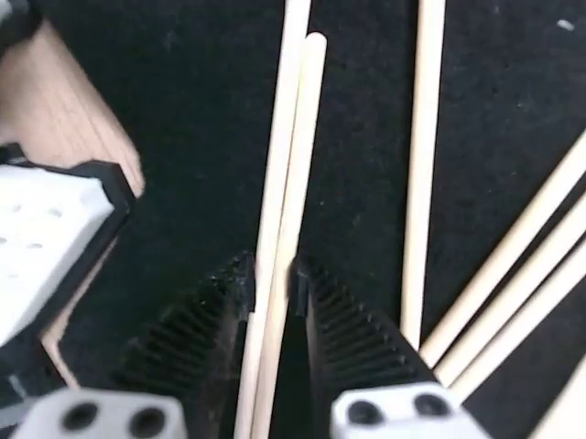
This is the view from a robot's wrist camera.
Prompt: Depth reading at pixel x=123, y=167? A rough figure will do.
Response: Looking through the camera, pixel x=123, y=167 is about 5 in away.

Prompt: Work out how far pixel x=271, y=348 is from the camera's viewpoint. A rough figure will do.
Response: The estimated depth of pixel x=271, y=348 from the camera is 5 in.

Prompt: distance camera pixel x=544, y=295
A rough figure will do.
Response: Relative to the camera, pixel x=544, y=295 sits at a depth of 5 in.

